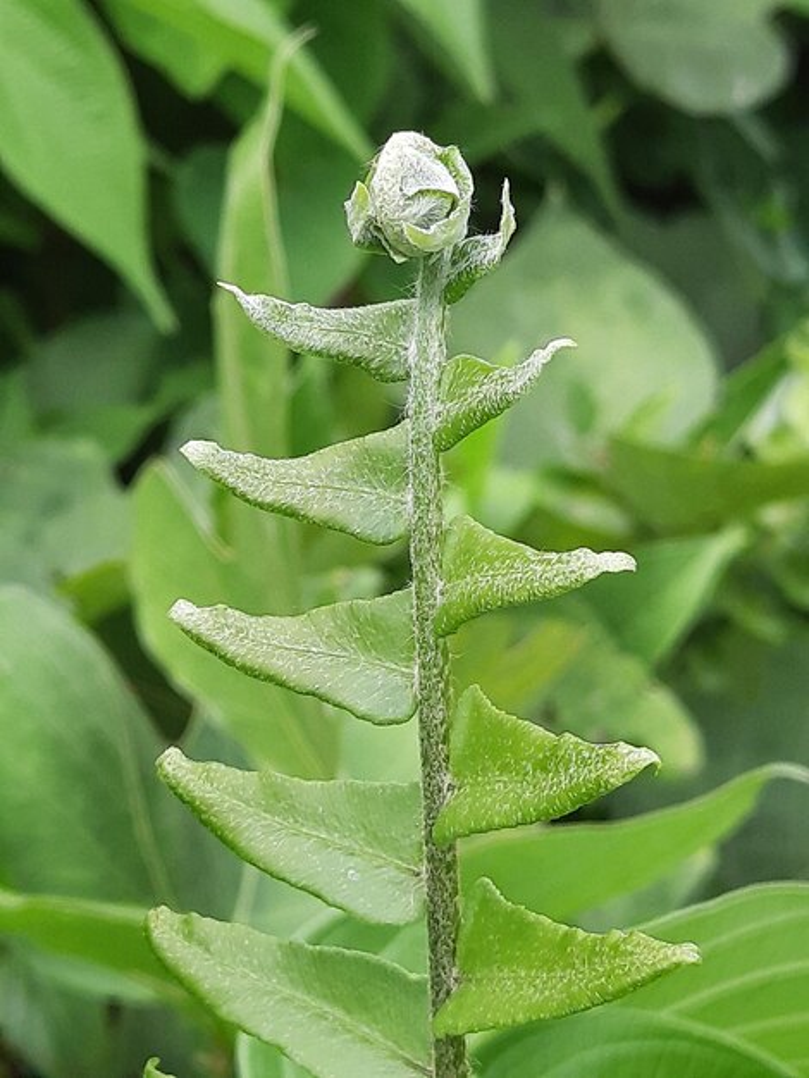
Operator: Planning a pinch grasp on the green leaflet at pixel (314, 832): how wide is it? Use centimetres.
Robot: around 1.0 centimetres
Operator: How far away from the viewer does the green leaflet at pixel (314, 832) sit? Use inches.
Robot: around 8.0 inches
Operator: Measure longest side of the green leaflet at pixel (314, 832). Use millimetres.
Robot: around 25 millimetres
